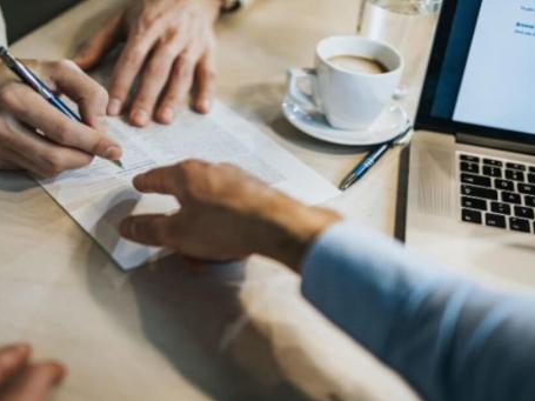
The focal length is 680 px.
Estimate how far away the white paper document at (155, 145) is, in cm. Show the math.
Edges: (41, 181), (339, 192)
True size across the line of sight ≈ 34.4 cm
Size in pixels = √((339 − 41)² + (192 − 181)²) = 298 px
Distance from the camera = focal length × true size ÷ size in pixels = 680 × 34.4 ÷ 298 = 78.5 cm
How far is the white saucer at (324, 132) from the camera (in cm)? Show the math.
Edges: (282, 113), (411, 127)
True size across the line of sight ≈ 16.4 cm
Size in pixels = √((411 − 282)² + (127 − 113)²) = 130 px
Distance from the camera = focal length × true size ÷ size in pixels = 680 × 16.4 ÷ 130 = 85.8 cm
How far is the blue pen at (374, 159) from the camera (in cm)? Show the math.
Edges: (339, 186), (410, 128)
True size across the line of sight ≈ 11.1 cm
Size in pixels = √((410 − 339)² + (186 − 128)²) = 92 px
Distance from the camera = focal length × true size ÷ size in pixels = 680 × 11.1 ÷ 92 = 82.0 cm
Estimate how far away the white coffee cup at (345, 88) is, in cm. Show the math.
Edges: (288, 78), (400, 78)
True size across the line of sight ≈ 13.8 cm
Size in pixels = 400 − 288 = 112 px
Distance from the camera = focal length × true size ÷ size in pixels = 680 × 13.8 ÷ 112 = 83.8 cm
